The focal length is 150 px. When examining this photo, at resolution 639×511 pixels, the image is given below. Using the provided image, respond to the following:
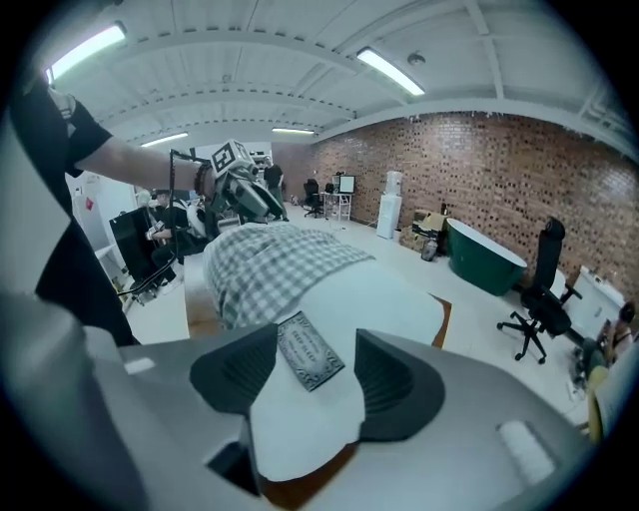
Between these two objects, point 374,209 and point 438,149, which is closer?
point 438,149

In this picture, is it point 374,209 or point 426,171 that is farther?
point 374,209

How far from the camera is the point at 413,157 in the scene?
2272mm

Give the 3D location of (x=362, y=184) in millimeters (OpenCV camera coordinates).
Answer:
(1096, -1661, 3454)

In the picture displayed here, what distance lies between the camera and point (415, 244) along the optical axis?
7.696ft

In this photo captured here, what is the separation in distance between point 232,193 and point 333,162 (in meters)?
4.554

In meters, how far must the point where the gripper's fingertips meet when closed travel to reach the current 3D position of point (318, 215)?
4.559

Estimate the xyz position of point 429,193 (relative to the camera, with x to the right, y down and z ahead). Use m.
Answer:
(1.994, -1.050, 2.246)

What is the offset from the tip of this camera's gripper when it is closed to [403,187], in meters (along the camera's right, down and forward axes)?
(1.704, -1.336, 2.528)

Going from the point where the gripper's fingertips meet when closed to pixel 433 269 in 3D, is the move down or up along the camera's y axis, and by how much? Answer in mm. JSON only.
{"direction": "down", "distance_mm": 210}

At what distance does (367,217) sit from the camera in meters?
3.598

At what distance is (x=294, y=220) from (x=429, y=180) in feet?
10.902

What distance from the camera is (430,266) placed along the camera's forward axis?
193.7 cm

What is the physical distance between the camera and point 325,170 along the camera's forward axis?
439.5 centimetres

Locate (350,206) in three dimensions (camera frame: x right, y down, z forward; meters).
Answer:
(0.887, -1.241, 3.961)

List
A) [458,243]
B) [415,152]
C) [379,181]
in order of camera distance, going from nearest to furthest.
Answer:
[458,243] < [415,152] < [379,181]

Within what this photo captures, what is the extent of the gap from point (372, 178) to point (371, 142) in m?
0.841

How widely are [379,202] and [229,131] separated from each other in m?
4.214

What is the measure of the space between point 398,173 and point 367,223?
4.705 feet

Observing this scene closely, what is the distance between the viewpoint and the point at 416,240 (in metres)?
2.322

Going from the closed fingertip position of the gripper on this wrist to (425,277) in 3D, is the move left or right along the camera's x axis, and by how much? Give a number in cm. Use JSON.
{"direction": "right", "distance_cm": 141.9}

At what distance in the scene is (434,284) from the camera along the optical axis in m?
1.586

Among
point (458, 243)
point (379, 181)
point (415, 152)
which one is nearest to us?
point (458, 243)

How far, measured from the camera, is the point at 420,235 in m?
2.246

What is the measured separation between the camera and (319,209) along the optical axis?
4465 mm

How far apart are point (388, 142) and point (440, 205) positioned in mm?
1663

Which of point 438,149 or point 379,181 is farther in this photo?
point 379,181
